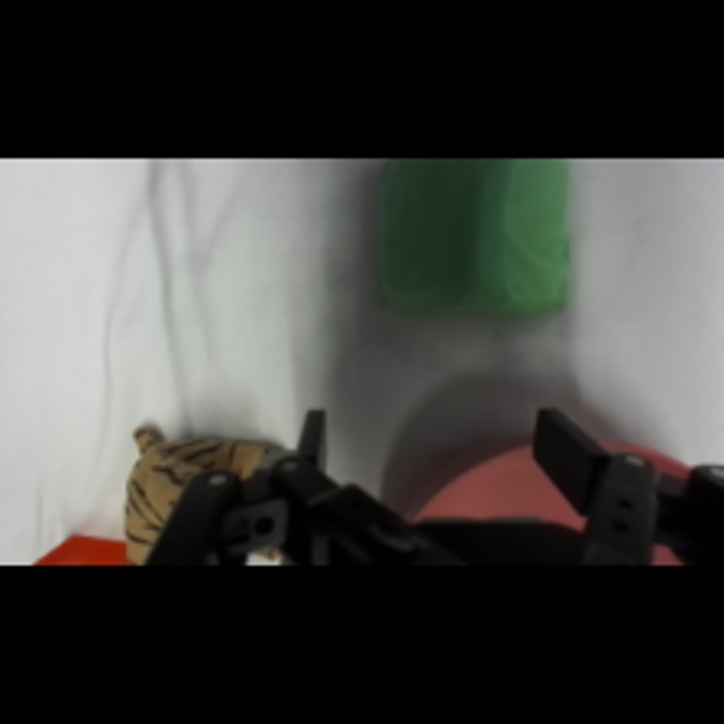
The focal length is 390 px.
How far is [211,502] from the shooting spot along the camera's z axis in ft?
0.304

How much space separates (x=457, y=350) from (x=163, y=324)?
177 millimetres

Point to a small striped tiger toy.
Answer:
(182, 473)

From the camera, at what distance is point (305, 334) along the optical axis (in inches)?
9.13

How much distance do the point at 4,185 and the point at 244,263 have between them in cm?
15.0

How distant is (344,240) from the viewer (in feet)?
0.732

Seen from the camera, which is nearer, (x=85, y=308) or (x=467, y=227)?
(x=467, y=227)

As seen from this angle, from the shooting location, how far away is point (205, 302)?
23.3 centimetres

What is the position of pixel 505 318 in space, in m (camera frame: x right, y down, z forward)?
(0.081, -0.028, 0.223)

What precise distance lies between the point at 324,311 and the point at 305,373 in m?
0.039

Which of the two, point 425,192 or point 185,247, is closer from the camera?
point 425,192

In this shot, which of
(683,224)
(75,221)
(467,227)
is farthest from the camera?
(75,221)

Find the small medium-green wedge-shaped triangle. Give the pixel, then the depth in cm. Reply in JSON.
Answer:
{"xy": [473, 234], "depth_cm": 17.7}

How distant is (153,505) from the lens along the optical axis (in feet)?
0.602

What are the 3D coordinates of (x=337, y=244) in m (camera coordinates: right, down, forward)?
(-0.015, -0.071, 0.224)

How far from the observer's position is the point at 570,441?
0.126m

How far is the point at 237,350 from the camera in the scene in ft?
0.774

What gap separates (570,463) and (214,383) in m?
0.195

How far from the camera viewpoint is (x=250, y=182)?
222 mm
